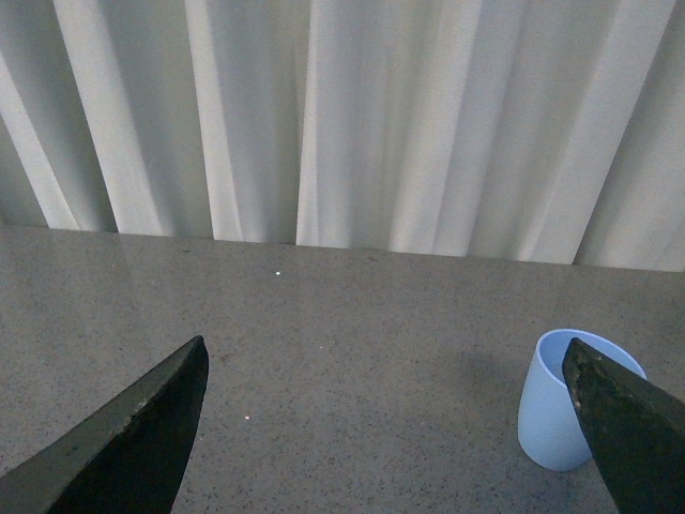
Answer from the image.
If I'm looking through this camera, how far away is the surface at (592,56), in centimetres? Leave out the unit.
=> 49.0
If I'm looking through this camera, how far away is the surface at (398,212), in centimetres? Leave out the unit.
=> 63.6
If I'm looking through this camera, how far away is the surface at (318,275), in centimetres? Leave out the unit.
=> 60.6
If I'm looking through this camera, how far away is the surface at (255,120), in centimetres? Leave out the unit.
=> 57.6
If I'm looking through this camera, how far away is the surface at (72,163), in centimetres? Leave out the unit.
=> 63.4
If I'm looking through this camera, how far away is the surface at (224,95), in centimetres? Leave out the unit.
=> 53.0
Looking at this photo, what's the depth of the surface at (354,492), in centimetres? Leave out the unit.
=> 33.9
